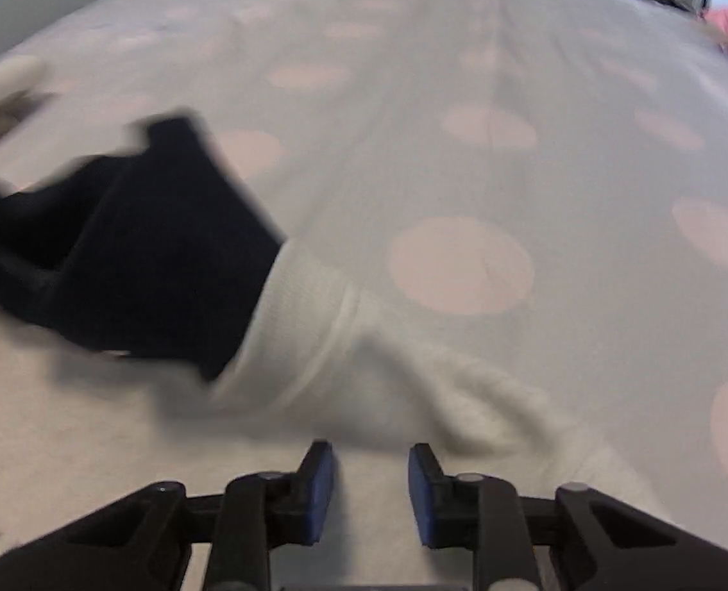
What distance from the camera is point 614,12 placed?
0.685 meters

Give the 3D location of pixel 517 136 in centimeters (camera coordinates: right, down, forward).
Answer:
(10.9, -11.7, 32.2)

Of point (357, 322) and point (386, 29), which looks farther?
point (386, 29)

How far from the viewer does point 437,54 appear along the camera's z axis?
44.3 cm

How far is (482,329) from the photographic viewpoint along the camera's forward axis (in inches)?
8.09

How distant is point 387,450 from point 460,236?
134mm

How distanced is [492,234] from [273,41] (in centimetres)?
40.3

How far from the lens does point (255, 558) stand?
62mm

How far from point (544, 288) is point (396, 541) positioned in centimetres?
14.1

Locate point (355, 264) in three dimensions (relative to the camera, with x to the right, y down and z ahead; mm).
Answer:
(-4, -15, 236)

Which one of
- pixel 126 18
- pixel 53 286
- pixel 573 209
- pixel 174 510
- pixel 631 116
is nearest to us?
pixel 174 510

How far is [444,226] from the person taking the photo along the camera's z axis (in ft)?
0.832

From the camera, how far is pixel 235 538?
68 millimetres

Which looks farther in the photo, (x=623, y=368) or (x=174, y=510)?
(x=623, y=368)

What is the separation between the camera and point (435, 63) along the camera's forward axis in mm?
423

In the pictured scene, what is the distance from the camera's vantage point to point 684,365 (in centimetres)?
18.6

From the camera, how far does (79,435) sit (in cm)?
17.7

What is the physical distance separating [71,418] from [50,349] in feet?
0.163

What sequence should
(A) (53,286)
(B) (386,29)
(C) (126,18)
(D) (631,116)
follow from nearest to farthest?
(A) (53,286) → (D) (631,116) → (B) (386,29) → (C) (126,18)

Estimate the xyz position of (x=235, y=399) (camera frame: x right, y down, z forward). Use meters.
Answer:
(-0.040, 0.032, 0.143)

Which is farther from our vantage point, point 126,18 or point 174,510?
point 126,18

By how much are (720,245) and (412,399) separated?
242 mm

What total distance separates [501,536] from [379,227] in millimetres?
201
